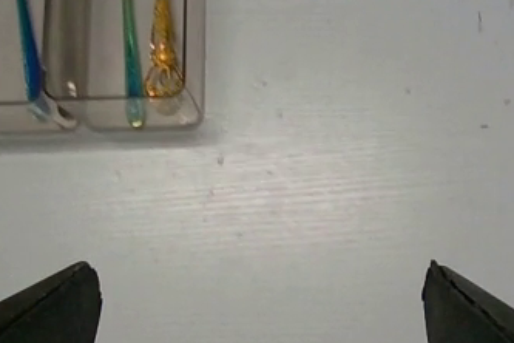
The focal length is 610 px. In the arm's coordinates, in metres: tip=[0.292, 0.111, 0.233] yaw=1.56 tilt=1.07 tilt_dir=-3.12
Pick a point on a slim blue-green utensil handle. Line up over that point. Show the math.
Slim blue-green utensil handle: at (30, 48)
Where the gripper would land: (297, 305)
Gap right in the image ≈ -0.175 m
Gap up in the image ≈ 0.164 m
Image right, in the arm's axes = (cos(yaw), sin(yaw)) = (cos(1.56), sin(1.56)) = (0.011, 1.000)
Image up, in the arm's axes = (-sin(yaw), cos(yaw)) = (-1.000, 0.011)
Move = gap right × image right + gap up × image up = -0.175 × (0.011, 1.000) + 0.164 × (-1.000, 0.011) = (-0.166, -0.173) m
New position = tip + move = (0.292, 0.111) + (-0.166, -0.173) = (0.126, -0.062) m
Length of the move = √((-0.166)² + (-0.173)²) = 0.240 m
Lined up already (within 0.02 m)? 0.240 ≥ 0.02, so no
